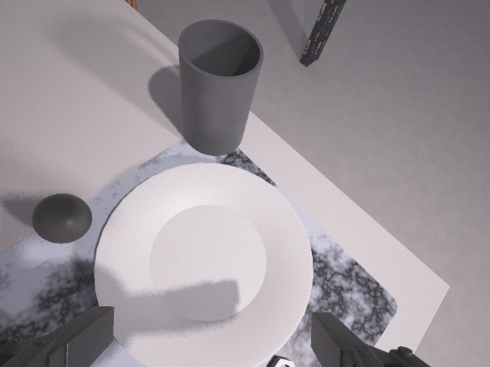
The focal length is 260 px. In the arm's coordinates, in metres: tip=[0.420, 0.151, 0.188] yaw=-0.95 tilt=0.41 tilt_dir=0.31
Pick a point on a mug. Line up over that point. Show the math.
Mug: pixel (213, 95)
Spot straight below the gripper: (206, 321)
Offset right in the picture ~ -0.009 m (measured in the arm's xy plane; from this camera angle, the point appears right of the landing spot)
Offset up in the picture ~ 0.173 m
Picture right, in the arm's axes = (cos(yaw), sin(yaw)) = (cos(-0.95), sin(-0.95)) = (0.582, -0.813)
Picture up, in the arm's axes = (-sin(yaw), cos(yaw)) = (0.813, 0.582)
Move = offset right * picture right + offset up * picture up = -0.009 * (0.582, -0.813) + 0.173 * (0.813, 0.582) = (0.135, 0.108) m
New position = tip + move = (0.420, 0.151) + (0.135, 0.108) = (0.555, 0.259) m
Distance to move = sqrt(0.135**2 + 0.108**2) = 0.173 m
Lined up to begin with (within 0.02 m)? 0.173 >= 0.02, so no
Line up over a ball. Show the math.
Ball: pixel (62, 218)
Spot straight below the gripper: (206, 321)
Offset right in the picture ~ -0.119 m
Offset up in the picture ~ 0.073 m
Picture right, in the arm's axes = (cos(yaw), sin(yaw)) = (cos(-0.95), sin(-0.95)) = (0.582, -0.813)
Picture up, in the arm's axes = (-sin(yaw), cos(yaw)) = (0.813, 0.582)
Move = offset right * picture right + offset up * picture up = -0.119 * (0.582, -0.813) + 0.073 * (0.813, 0.582) = (-0.010, 0.139) m
New position = tip + move = (0.420, 0.151) + (-0.010, 0.139) = (0.410, 0.290) m
Distance to move = sqrt((-0.010)**2 + 0.139**2) = 0.139 m
Lined up to begin with (within 0.02 m)? 0.139 >= 0.02, so no
